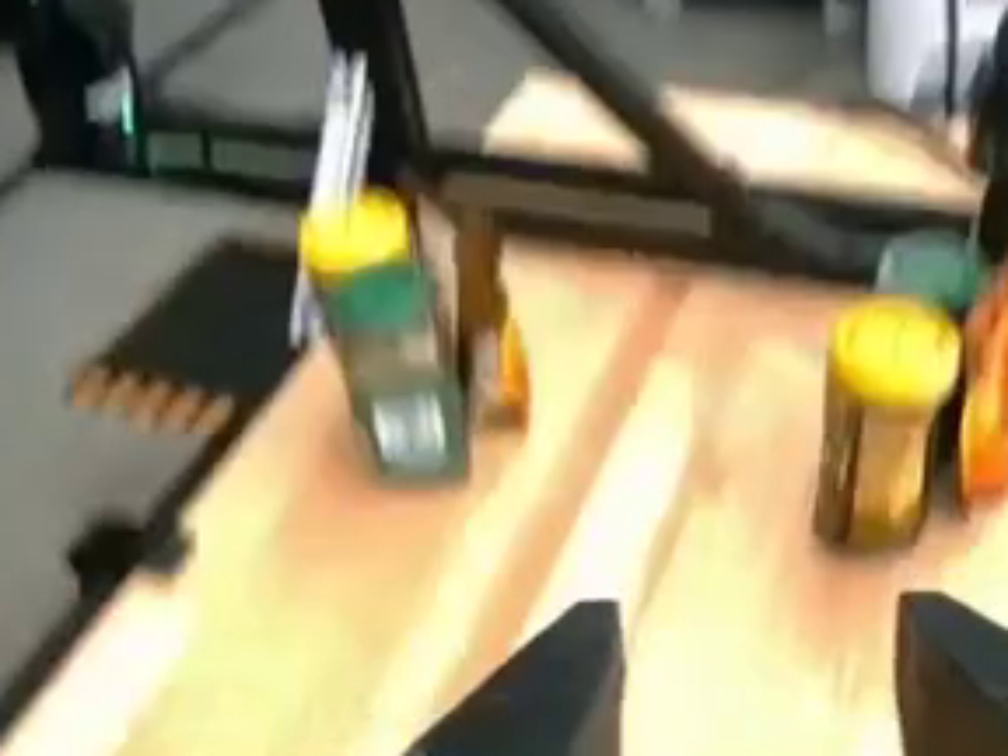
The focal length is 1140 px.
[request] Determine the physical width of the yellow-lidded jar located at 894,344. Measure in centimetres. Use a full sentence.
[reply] In reality, the yellow-lidded jar located at 894,344 is 4.2 centimetres wide.
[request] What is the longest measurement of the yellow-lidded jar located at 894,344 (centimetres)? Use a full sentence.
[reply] A ruler laid along the yellow-lidded jar located at 894,344 would read about 10.5 centimetres.
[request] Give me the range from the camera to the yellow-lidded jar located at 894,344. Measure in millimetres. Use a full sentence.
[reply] The yellow-lidded jar located at 894,344 has a depth from the camera of 427 millimetres.
